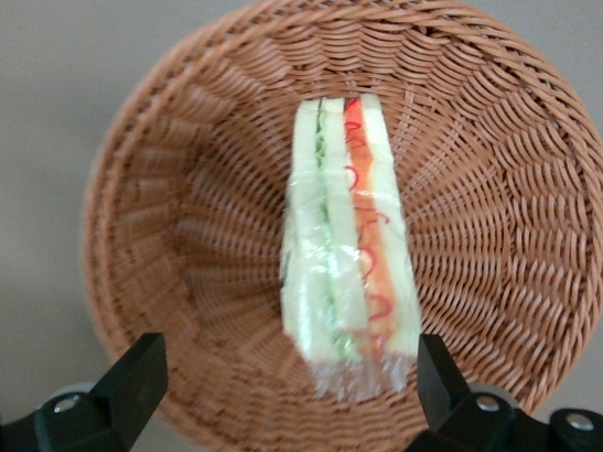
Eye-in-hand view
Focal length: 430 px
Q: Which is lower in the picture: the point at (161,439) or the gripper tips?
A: In the picture, the point at (161,439) appears lower than the gripper tips.
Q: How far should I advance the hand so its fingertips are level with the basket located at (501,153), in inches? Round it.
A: 4 in forward.
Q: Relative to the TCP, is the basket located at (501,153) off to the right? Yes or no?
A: yes
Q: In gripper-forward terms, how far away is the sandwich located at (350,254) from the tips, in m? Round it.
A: About 0.02 m along the axis.
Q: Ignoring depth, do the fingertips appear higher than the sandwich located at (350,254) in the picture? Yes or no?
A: No.
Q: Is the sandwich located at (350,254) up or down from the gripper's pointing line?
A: It's up in the gripper's frame.
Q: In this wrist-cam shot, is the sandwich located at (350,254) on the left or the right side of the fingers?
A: I'm going with right.
